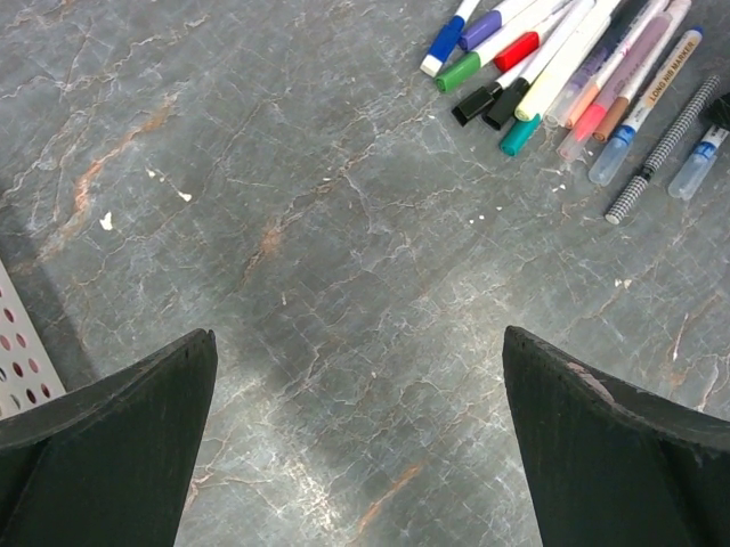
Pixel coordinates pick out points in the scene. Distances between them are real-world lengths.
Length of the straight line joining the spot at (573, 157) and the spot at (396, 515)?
25.6 centimetres
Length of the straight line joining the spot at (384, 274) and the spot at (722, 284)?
23.9 centimetres
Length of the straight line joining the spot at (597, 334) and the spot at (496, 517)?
13.6 centimetres
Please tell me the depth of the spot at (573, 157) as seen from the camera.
32.4 centimetres
